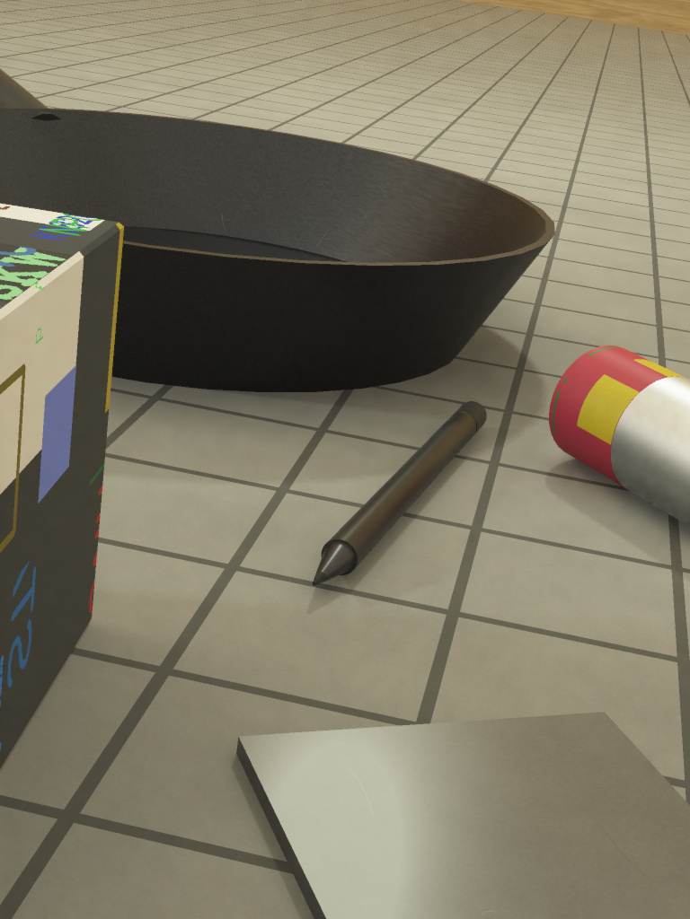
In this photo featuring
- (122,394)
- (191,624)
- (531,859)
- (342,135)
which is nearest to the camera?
(531,859)

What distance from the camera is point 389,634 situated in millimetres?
289

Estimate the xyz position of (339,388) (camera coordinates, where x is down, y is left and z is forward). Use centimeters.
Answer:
(-2.1, 0.2, 43.1)

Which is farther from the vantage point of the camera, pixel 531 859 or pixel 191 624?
pixel 191 624

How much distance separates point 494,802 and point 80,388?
9.5cm

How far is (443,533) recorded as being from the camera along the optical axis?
34.1 centimetres

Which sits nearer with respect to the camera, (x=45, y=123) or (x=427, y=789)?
(x=427, y=789)

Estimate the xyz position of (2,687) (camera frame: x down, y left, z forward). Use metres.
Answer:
(0.035, 0.052, 0.219)

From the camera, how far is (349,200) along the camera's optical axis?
22.96 inches

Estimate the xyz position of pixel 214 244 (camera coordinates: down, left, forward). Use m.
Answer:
(-0.085, 0.052, 0.572)

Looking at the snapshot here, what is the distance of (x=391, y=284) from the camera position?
402mm

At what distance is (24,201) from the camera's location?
558 millimetres

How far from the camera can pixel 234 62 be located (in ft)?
4.130

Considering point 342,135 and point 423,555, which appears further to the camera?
point 342,135

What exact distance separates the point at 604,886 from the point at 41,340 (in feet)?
0.380

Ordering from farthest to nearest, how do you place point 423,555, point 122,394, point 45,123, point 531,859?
point 45,123 → point 122,394 → point 423,555 → point 531,859

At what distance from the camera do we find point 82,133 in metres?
0.579

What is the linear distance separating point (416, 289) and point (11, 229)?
0.627 feet

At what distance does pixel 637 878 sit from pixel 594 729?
0.043 metres

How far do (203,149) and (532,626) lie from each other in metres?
0.350

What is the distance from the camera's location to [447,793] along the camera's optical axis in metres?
0.232

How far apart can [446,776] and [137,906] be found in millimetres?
59

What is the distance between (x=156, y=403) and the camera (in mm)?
399
